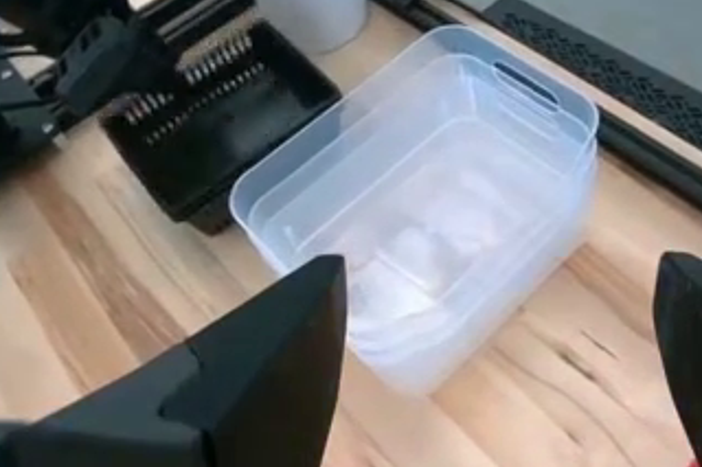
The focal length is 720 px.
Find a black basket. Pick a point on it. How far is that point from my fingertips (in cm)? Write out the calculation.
Where the fingertips would meet: at (505, 286), depth ≈ 10.9 cm
Black basket: at (191, 137), depth ≈ 61.9 cm
Ahead = object depth − fingertip depth = 61.9 − 10.9 = 51.0 cm
Right of the fingertips ≈ -22.3 cm
Down from the fingertips ≈ -4.3 cm
Total distance = √(ahead² + right² + down²) = √(51.0² + (-22.3)² + (-4.3)²) = 55.8 cm
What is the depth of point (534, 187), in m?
0.551
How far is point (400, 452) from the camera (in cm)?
44.5
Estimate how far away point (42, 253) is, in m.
0.591
